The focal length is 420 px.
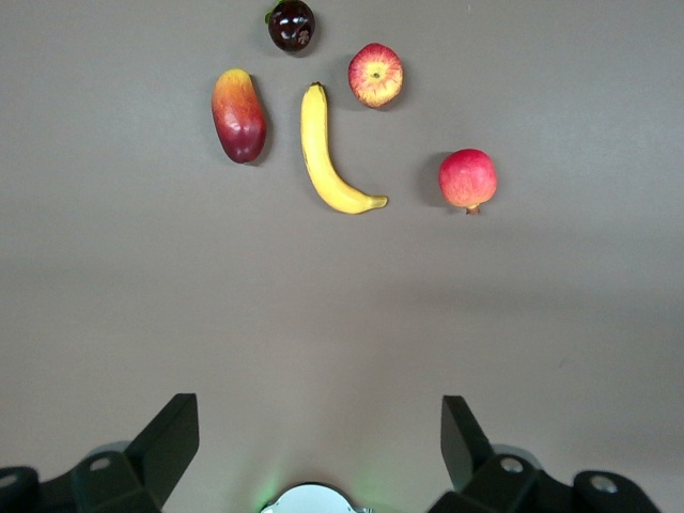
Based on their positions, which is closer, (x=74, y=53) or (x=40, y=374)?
(x=74, y=53)

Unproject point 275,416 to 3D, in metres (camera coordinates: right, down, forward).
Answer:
(-0.119, 0.263, 0.700)

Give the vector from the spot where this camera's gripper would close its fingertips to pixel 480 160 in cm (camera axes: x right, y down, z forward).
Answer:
(18.2, -19.0, 36.3)

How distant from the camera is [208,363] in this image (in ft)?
2.242

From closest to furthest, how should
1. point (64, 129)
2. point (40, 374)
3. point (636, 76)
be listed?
point (636, 76) < point (64, 129) < point (40, 374)

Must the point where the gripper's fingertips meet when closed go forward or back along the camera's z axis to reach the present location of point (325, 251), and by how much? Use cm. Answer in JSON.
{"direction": "forward", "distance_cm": 46.9}

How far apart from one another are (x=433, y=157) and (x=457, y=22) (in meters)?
0.178

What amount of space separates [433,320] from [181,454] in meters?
0.547

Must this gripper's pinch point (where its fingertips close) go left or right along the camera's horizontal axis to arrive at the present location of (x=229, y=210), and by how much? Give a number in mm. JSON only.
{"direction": "left", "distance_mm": 165}

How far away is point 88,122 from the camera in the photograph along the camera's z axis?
1.976 feet

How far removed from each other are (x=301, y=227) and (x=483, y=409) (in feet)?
1.376

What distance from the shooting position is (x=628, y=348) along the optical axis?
643mm

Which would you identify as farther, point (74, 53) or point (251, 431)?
point (251, 431)

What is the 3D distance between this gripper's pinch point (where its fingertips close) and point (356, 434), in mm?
585

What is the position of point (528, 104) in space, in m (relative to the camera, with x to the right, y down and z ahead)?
(0.254, -0.217, 0.570)

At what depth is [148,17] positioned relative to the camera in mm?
567

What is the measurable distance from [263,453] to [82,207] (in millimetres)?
499

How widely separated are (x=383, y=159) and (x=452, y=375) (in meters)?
0.359

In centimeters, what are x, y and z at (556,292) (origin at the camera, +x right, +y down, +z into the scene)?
(32.1, 4.8, 62.8)

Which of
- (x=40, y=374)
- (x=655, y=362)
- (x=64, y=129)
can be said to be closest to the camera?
(x=64, y=129)

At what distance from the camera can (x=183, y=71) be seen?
22.91 inches

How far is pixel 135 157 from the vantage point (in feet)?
2.009

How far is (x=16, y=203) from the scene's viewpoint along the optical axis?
0.634m

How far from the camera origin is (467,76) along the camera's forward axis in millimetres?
567

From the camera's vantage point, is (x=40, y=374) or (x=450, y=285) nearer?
(x=450, y=285)

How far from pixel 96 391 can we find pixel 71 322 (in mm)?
129

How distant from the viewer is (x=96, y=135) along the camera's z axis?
60.6cm
